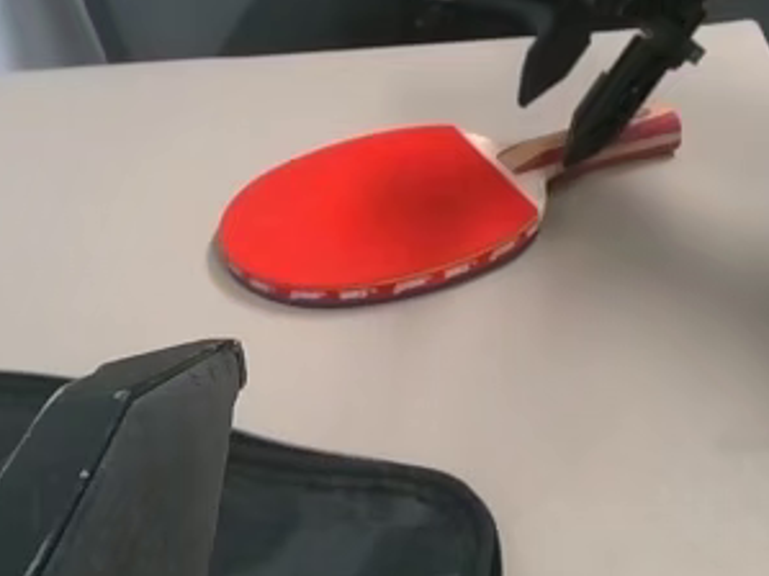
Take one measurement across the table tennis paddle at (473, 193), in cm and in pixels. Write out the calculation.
Real size ≈ 23.6 cm
Endpoints: (219, 257), (678, 143)
Size in the image = √((678 - 219)² + (257 - 143)²) = 473 px
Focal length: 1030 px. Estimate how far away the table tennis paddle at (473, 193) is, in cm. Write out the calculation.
Distance from the camera = focal length × real size / size in the image = 1030 × 23.6 / 473 = 51.4 cm
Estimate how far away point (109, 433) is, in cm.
7.2
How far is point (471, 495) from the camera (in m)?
0.33
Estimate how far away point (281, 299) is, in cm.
44.8
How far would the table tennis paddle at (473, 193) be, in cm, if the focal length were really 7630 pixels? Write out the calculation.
Distance from the camera = focal length × real size / size in the image = 7630 × 23.6 / 473 = 380.7 cm
